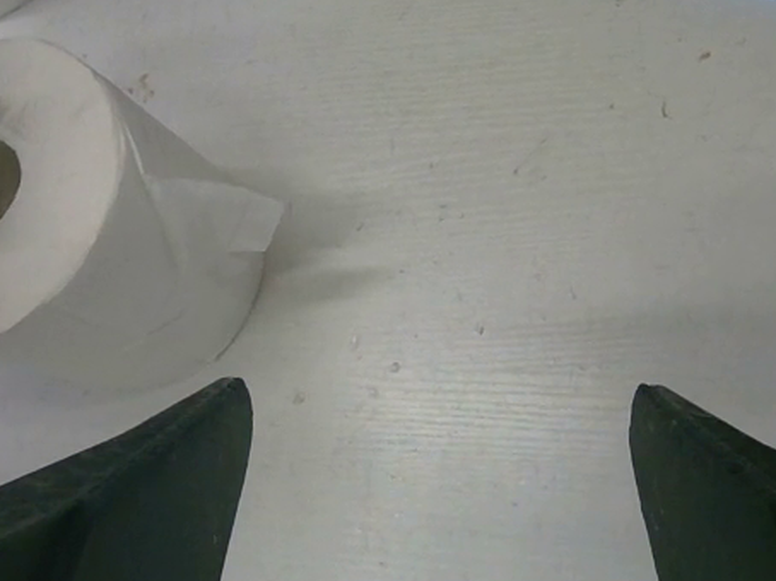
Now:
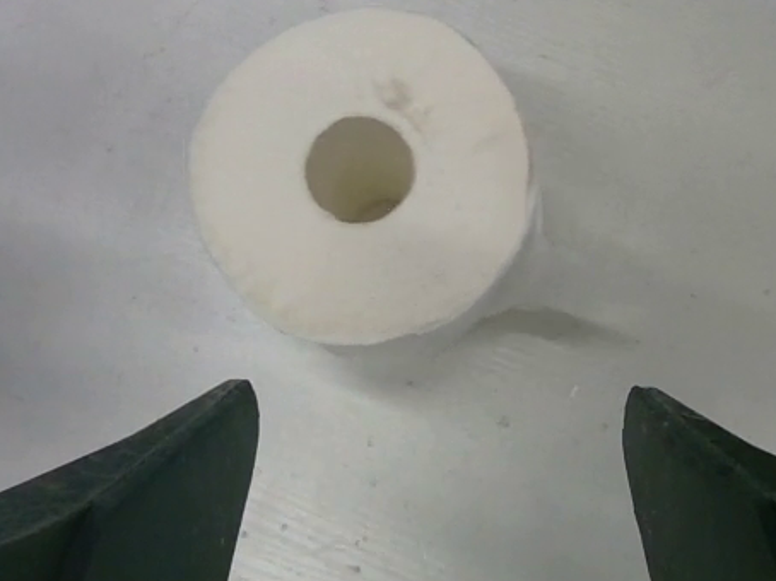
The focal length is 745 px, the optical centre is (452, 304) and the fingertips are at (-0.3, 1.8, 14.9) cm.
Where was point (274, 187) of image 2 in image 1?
out of view
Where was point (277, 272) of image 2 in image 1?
out of view
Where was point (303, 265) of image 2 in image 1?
out of view
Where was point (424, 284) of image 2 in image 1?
[41, 259]
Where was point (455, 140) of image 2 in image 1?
[48, 127]
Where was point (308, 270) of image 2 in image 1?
out of view
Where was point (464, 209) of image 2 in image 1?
[63, 180]
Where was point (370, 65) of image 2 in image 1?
out of view
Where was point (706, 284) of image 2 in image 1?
[454, 189]
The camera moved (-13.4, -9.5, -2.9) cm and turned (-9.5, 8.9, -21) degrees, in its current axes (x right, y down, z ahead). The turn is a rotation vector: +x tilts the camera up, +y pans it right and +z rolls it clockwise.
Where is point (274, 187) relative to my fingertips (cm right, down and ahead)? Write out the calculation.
Match in image 1: out of view, so can't triangulate
Depth by eye ~ 23.5 cm
Right of the camera = (x - centre x) * depth / focal length = (274 - 452) * 23.5 / 745 = -5.6 cm
Down from the camera = (y - centre y) * depth / focal length = (187 - 304) * 23.5 / 745 = -3.7 cm
Offset = (right, down, depth) - fingertips = (-5.6, -3.7, 23.5) - (-0.3, 1.8, 14.9) = (-5.3, -5.5, 8.6) cm
Would the fingertips close on that exact spot? no
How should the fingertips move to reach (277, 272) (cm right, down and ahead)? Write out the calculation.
Match in image 1: out of view, so can't triangulate
Depth by eye ~ 23.1 cm
Right of the camera = (x - centre x) * depth / focal length = (277 - 452) * 23.1 / 745 = -5.4 cm
Down from the camera = (y - centre y) * depth / focal length = (272 - 304) * 23.1 / 745 = -1.0 cm
Offset = (right, down, depth) - fingertips = (-5.4, -1.0, 23.1) - (-0.3, 1.8, 14.9) = (-5.1, -2.8, 8.2) cm
Would the fingertips close on that exact spot? no
